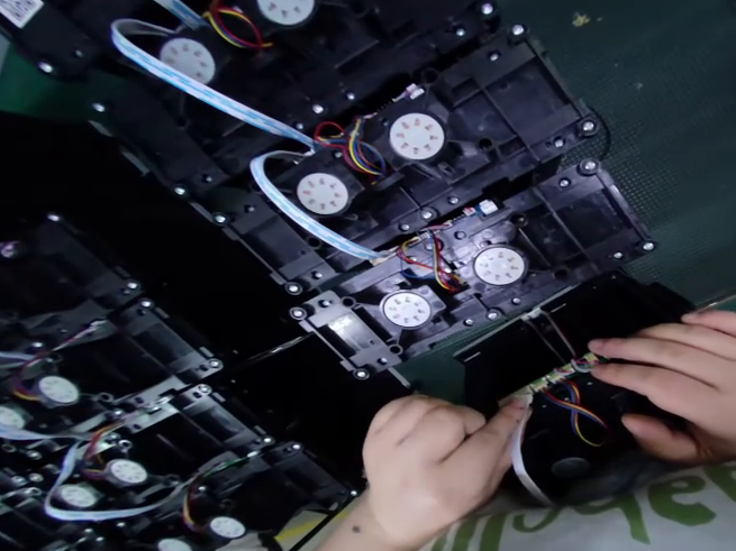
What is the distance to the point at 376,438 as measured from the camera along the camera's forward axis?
0.19m

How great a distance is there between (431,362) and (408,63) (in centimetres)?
33.7

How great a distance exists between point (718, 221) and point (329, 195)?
31.8 centimetres

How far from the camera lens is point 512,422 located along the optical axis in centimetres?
16.9

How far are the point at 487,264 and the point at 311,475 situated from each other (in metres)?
0.25

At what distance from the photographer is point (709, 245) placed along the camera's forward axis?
0.24m

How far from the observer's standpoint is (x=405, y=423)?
7.00 inches

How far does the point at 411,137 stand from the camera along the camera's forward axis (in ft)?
0.55

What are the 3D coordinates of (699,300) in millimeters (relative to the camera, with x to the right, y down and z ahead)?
(296, 26, 248)

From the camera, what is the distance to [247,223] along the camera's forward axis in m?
0.25

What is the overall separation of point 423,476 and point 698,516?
112 mm

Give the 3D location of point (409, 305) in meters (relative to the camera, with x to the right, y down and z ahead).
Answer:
(0.020, 0.019, 0.185)

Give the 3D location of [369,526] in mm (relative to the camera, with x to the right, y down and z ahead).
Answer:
(-1, 172, 185)

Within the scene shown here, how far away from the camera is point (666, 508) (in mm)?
89

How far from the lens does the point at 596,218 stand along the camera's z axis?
0.16 metres

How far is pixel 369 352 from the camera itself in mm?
240
